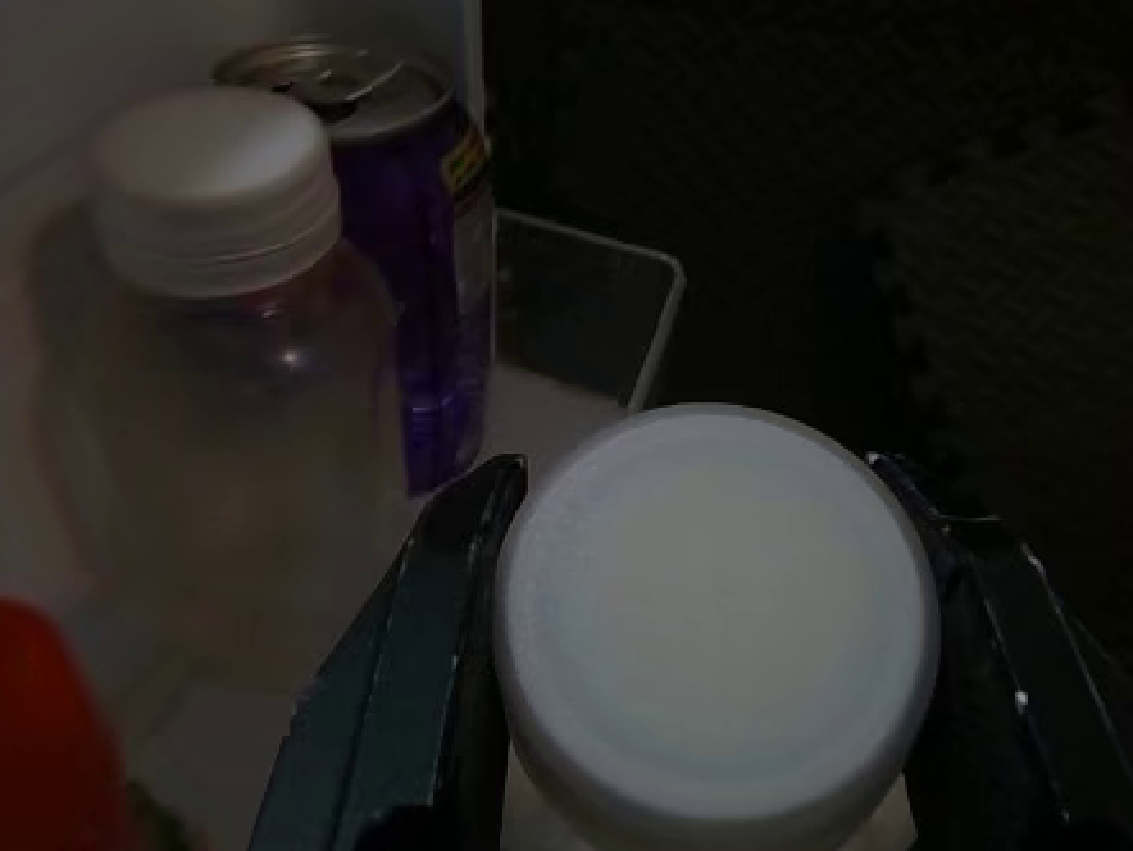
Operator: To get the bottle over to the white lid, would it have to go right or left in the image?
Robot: right
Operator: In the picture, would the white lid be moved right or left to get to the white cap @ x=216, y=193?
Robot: left
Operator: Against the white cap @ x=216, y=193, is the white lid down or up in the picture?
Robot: down
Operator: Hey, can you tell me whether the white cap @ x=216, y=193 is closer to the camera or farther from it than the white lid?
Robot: farther
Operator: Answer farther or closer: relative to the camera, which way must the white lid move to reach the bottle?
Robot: farther
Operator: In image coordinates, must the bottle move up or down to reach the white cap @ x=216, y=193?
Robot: up
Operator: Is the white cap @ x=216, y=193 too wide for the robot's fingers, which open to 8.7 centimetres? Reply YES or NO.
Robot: NO
